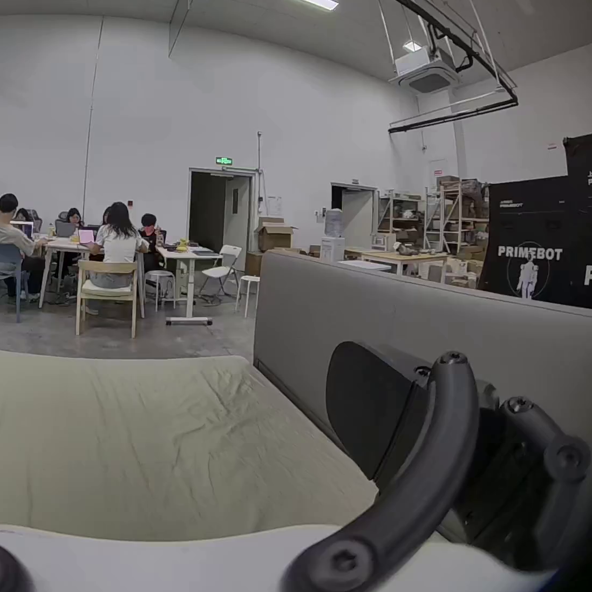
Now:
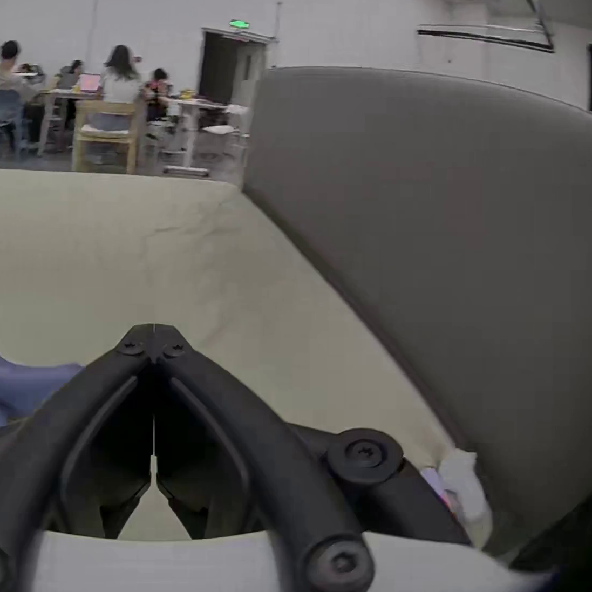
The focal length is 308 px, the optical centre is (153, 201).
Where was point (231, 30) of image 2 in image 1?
[218, 168]
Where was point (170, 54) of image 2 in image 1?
[160, 197]
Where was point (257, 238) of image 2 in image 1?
[277, 423]
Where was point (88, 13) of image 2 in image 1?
[82, 157]
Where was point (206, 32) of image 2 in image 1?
[194, 171]
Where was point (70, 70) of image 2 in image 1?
[66, 218]
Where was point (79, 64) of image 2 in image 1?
[74, 212]
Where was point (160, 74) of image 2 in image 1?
[152, 219]
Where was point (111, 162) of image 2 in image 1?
[114, 315]
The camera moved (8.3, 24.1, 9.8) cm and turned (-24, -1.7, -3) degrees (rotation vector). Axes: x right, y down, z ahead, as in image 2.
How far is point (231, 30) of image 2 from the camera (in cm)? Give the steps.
In image 1: (218, 168)
Lens distortion: too large to triangulate
Depth: about 543.1 cm
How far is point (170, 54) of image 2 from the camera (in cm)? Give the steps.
In image 1: (160, 197)
Lens distortion: too large to triangulate
Depth: about 551.2 cm
